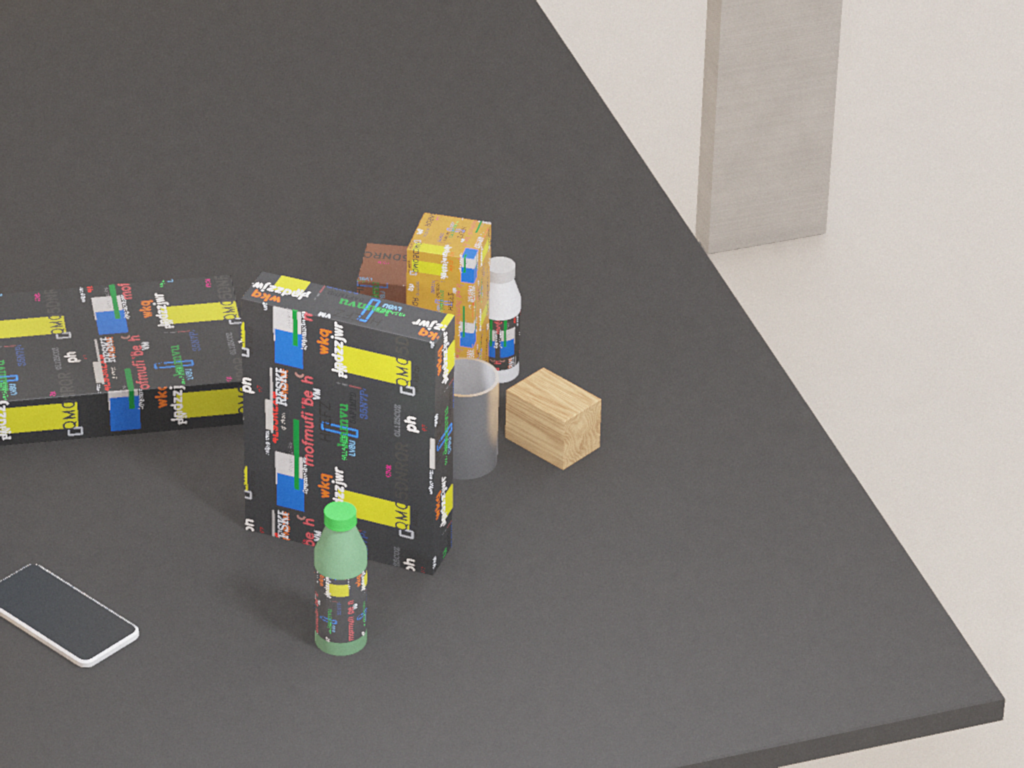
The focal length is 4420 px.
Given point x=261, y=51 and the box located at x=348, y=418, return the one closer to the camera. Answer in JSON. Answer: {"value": "box located at x=348, y=418"}
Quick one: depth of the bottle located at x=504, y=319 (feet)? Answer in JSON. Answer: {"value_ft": 14.8}
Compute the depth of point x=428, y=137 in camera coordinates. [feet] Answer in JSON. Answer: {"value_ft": 16.2}
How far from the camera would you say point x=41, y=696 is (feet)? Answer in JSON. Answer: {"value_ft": 13.6}
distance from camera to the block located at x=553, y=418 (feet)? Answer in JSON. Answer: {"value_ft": 14.5}
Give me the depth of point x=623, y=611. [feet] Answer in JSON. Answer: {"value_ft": 14.0}
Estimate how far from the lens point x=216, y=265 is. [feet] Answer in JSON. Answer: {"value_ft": 15.5}
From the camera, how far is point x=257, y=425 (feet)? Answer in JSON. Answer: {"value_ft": 14.0}
